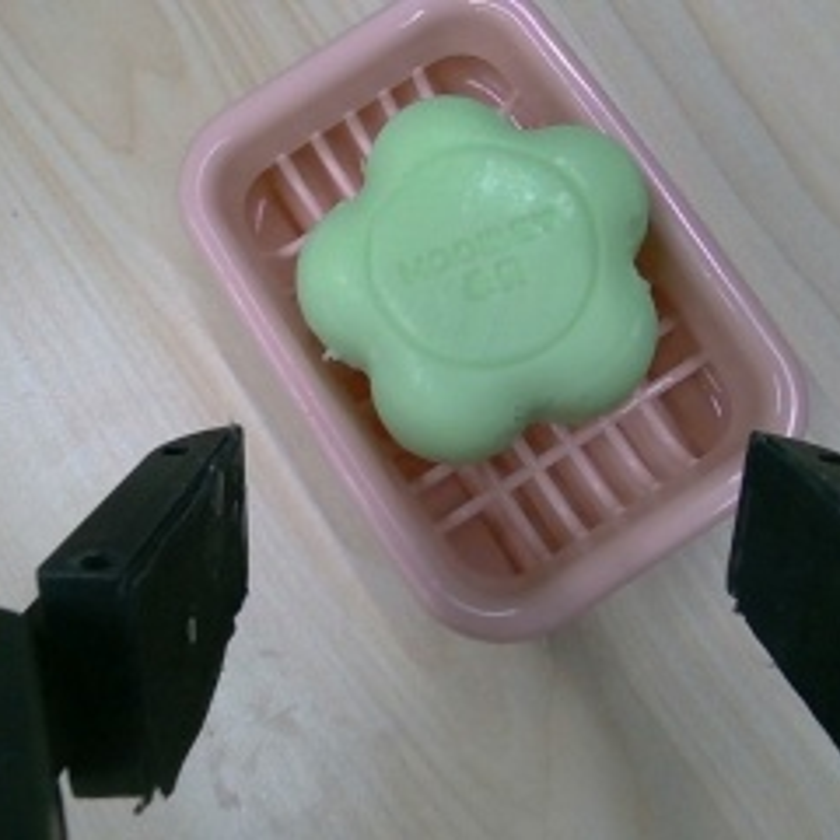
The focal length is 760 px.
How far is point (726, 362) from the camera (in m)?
0.15
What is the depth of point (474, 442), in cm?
13.0
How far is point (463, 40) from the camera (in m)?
0.16
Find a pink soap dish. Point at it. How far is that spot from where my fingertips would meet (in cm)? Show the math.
Where the fingertips would meet: at (475, 463), depth ≈ 11.2 cm
Pink soap dish: at (523, 533), depth ≈ 15.6 cm
Forward = object depth − fingertip depth = 15.6 − 11.2 = 4.4 cm
Right of the fingertips ≈ 1.3 cm
Down from the fingertips ≈ 1.7 cm
Distance = √(forward² + right² + down²) = √(4.4² + 1.3² + 1.7²) = 4.9 cm
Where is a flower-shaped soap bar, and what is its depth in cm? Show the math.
Position in the image: (470, 285)
Opposite edges: (461, 101), (488, 453)
Size in the image = √((488 − 461)² + (453 − 101)²) = 353 px
Real size ≈ 6.3 cm
Depth = focal length × real size / size in the image = 760 × 6.3 / 353 = 13.6 cm
